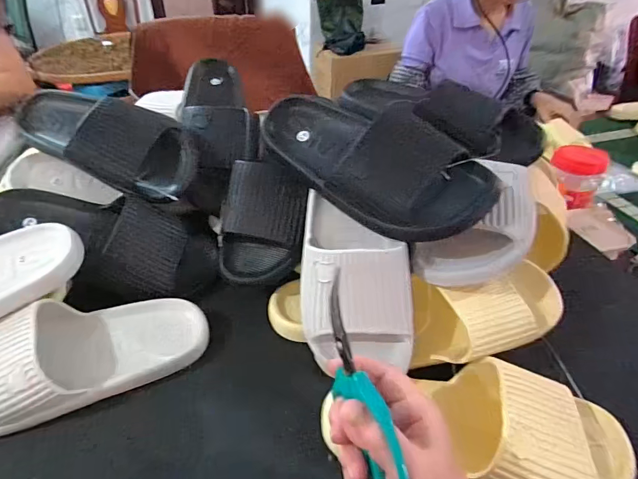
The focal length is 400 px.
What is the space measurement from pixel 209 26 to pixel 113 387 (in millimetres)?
1271

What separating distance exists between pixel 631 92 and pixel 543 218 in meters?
2.021

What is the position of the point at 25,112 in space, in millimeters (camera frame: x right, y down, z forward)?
(-409, -176, 518)

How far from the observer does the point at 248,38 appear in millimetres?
1323

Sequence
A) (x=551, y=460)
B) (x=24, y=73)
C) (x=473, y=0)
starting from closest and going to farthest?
(x=551, y=460) < (x=24, y=73) < (x=473, y=0)

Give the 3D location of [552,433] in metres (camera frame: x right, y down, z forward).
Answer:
(0.183, 0.154, 0.329)

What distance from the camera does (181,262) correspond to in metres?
0.487

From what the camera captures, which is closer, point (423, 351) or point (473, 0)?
point (423, 351)

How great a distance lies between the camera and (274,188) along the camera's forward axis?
463 mm

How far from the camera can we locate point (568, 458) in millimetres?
323

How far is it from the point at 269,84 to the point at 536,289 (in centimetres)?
121.2

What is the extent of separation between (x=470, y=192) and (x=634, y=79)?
85.35 inches

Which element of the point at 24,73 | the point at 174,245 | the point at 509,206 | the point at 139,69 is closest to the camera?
the point at 509,206

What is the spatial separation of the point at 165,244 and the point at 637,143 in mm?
1544

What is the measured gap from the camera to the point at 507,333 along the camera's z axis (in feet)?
1.247

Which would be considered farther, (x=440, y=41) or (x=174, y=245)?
(x=440, y=41)

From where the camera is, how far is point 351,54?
271.1 cm

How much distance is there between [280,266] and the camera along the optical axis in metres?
0.464

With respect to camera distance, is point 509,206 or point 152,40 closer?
point 509,206

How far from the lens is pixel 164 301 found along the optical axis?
439mm

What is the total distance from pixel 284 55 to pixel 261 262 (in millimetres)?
1115

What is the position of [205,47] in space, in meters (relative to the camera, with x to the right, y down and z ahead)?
(-0.391, -0.652, 1.325)

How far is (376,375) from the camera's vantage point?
0.288m
